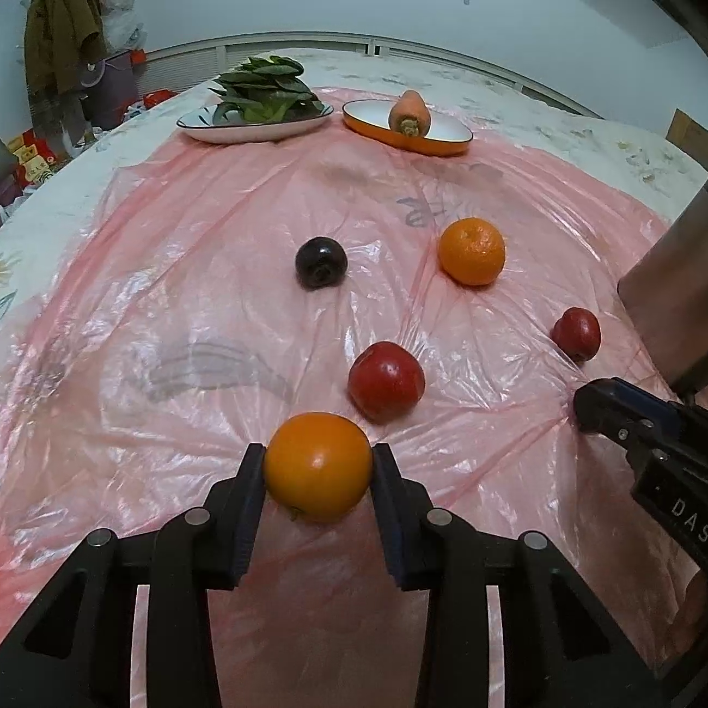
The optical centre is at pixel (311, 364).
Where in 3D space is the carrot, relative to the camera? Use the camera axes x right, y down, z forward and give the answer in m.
(0.101, -0.269, 0.276)
